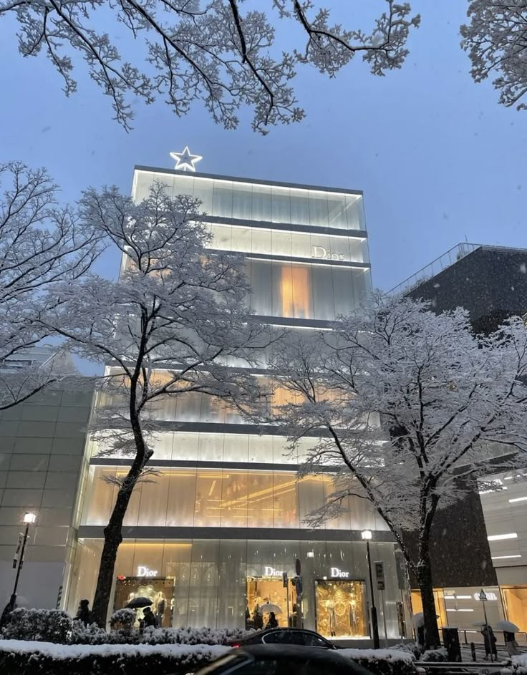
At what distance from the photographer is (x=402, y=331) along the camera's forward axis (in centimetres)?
1848

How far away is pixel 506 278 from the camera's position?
110 ft

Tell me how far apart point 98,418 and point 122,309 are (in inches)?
382

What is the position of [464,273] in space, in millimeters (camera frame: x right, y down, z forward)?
(14999, -4813, 35688)

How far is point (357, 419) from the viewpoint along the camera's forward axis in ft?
62.5

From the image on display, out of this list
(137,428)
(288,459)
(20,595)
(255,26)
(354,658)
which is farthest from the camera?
(288,459)

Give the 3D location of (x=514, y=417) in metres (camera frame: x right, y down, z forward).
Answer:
(8.50, 2.72, 16.19)

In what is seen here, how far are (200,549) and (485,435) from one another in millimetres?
16317

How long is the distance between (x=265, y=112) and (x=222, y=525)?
23.8 meters

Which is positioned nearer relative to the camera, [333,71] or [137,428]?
[333,71]

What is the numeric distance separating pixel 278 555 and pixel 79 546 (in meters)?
10.8

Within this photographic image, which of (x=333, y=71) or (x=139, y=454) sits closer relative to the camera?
(x=333, y=71)

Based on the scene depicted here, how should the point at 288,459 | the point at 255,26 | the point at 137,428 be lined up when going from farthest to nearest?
the point at 288,459
the point at 137,428
the point at 255,26

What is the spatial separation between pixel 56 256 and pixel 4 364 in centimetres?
479

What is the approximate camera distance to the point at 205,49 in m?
6.70

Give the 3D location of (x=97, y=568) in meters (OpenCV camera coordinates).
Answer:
(-9.06, 12.64, 26.11)

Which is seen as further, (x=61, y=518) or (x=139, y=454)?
(x=61, y=518)

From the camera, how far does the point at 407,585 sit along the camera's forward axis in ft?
93.6

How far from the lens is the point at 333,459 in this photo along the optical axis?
27.2 m

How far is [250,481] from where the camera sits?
2741 cm

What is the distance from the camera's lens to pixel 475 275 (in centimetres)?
3475

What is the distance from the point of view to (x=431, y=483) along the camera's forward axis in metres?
16.7

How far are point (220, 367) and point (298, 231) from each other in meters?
20.3
